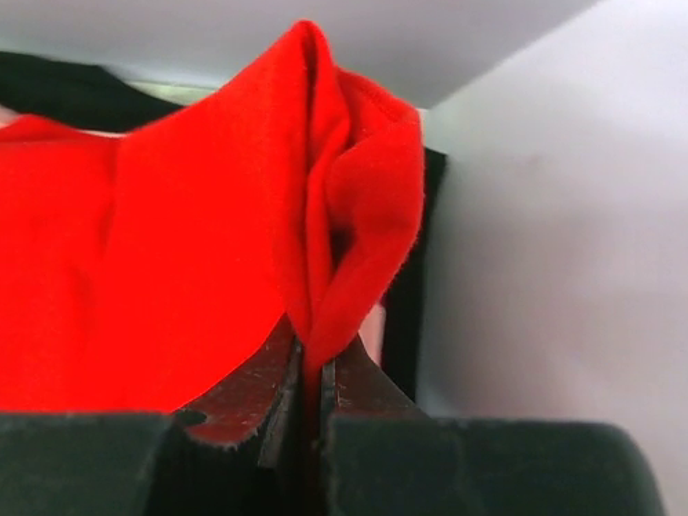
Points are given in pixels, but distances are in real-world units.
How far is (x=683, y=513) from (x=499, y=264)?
5.49 inches

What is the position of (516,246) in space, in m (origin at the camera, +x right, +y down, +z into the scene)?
(0.090, -0.006, 0.284)

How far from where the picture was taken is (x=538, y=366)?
0.267m

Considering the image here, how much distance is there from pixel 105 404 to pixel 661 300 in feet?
0.686

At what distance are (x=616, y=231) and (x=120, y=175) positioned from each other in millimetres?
202

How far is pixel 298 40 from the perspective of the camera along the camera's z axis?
0.127m

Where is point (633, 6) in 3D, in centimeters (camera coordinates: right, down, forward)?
(11.6, -10.1, 21.6)

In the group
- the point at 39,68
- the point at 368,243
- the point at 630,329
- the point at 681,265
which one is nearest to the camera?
the point at 368,243

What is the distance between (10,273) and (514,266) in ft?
0.759

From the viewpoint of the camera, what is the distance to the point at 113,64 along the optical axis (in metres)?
0.297

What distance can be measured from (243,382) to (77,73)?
26.5 cm

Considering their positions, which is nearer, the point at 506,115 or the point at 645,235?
the point at 645,235

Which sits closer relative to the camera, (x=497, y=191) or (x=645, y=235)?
(x=645, y=235)

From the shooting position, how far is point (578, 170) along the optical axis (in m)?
0.244

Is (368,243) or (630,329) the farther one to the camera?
(630,329)

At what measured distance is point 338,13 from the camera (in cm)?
24.7

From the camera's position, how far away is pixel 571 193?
24.8 centimetres

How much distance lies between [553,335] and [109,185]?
0.208 meters

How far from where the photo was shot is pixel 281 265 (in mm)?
112

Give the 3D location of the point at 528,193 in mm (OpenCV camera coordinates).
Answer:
(94, -33, 275)

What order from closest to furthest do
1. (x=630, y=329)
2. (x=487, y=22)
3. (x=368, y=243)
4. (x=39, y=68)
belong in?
(x=368, y=243), (x=630, y=329), (x=487, y=22), (x=39, y=68)

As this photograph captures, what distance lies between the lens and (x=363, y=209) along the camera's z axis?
11.2 centimetres

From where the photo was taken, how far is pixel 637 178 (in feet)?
0.702
